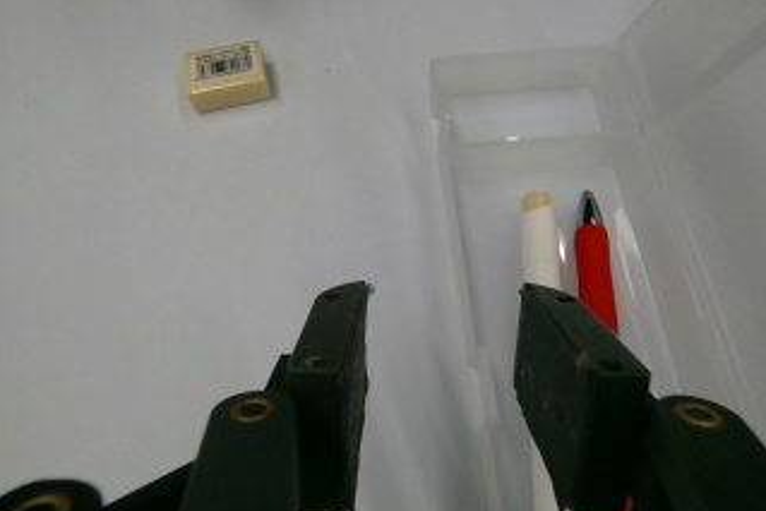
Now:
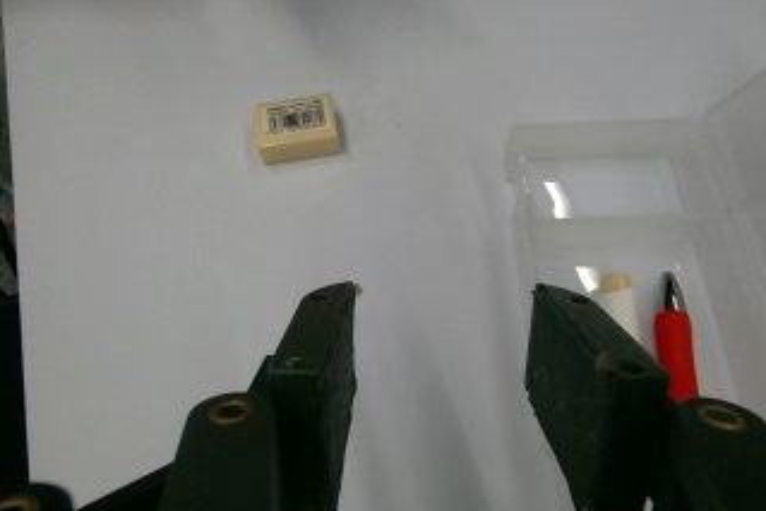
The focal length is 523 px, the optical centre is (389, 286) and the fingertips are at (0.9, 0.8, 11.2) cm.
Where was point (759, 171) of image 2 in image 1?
[665, 84]
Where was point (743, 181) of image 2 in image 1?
[652, 96]
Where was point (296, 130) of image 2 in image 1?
[224, 76]
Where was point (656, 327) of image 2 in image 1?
[576, 243]
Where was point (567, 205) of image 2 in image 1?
[490, 134]
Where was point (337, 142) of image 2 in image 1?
[267, 87]
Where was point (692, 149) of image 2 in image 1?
[609, 76]
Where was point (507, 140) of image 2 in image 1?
[430, 74]
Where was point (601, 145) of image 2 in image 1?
[521, 75]
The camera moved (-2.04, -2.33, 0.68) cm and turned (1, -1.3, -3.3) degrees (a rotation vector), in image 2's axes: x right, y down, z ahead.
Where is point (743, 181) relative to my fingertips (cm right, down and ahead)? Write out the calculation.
Same point in image 1: (652, 96)
Lens distortion: small
Without the rotation = (652, 96) rotated by (-1, 1.3, 3.3) degrees = (676, 120)
Disparity in x = 676 − 743 = -67 px
Pixels from centre = 676 − 389 = 287 px
Depth = (focal length × move right − pixels from centre × move ahead) ÷ disparity = (523 × (-2.04) − 287 × 0.68) ÷ (-67) = (-1066.92 − 195.16) ÷ (-67) = -1262.08 ÷ (-67) = 18.8 cm
Right of the camera ≈ 12.9 cm
Down from the camera ≈ -3.9 cm
Offset = (right, down, depth) − fingertips = (12.9, -3.9, 18.8) − (0.9, 0.8, 11.2) = (12.0, -4.7, 7.6) cm
Between the fingers? no
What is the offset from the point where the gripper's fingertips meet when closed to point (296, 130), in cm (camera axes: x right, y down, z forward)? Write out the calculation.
Same point in image 1: (224, 76)
Lens distortion: small
Without the rotation = (224, 76) rotated by (-1, 1.3, 3.3) degrees = (250, 79)
Disparity in y = 79 − 130 = -51 px
Pixels from centre = 79 − 286 = -207 px
Depth = (focal length × move down − pixels from centre × move ahead) ÷ disparity = (523 × (-2.33) − (-207) × 0.68) ÷ (-51) = (-1218.59 − (-140.76)) ÷ (-51) = -1077.83 ÷ (-51) = 21.1 cm
Right of the camera = (x − centre x) × depth ÷ focal length = (296 − 389) × 21.1 ÷ 523 = -3.8 cm
Down from the camera = (y − centre y) × depth ÷ focal length = (130 − 286) × 21.1 ÷ 523 = -6.3 cm
Offset = (right, down, depth) − fingertips = (-3.8, -6.3, 21.1) − (0.9, 0.8, 11.2) = (-4.7, -7.1, 9.9) cm
Between the fingers? no
